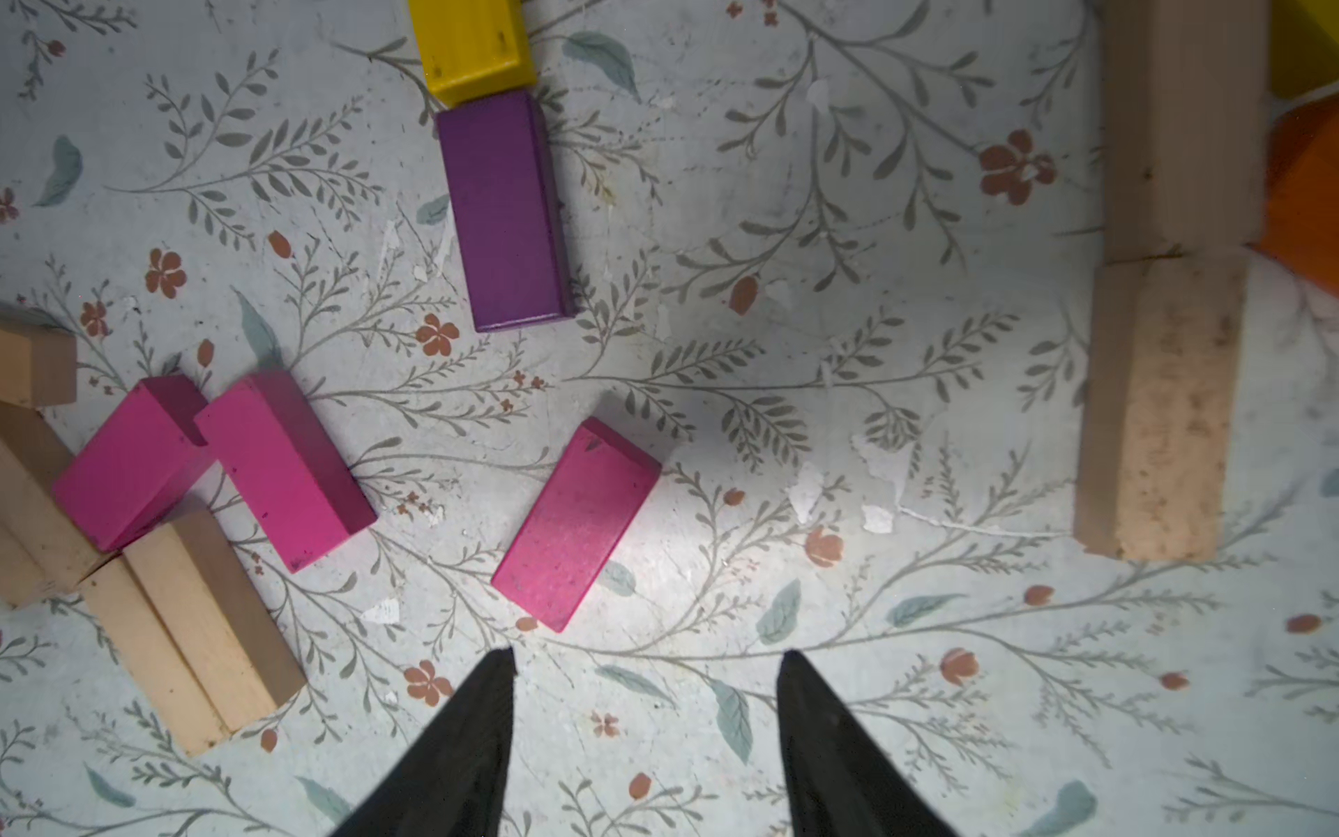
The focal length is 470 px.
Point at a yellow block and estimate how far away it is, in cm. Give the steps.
Pixel: (470, 43)
Opposite edges: (420, 56), (526, 34)
Apparent size = √((526 - 420)² + (56 - 34)²) = 108 px
Real size ≈ 3.1 cm
Depth = focal length · real size / apparent size = 470 · 3.1 / 108 = 13.5 cm
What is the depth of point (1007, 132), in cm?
13.0
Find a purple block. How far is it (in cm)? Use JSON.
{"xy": [502, 211], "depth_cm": 13.8}
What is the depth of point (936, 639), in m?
0.15
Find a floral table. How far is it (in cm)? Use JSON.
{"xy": [868, 362], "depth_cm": 14.4}
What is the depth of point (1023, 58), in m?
0.13
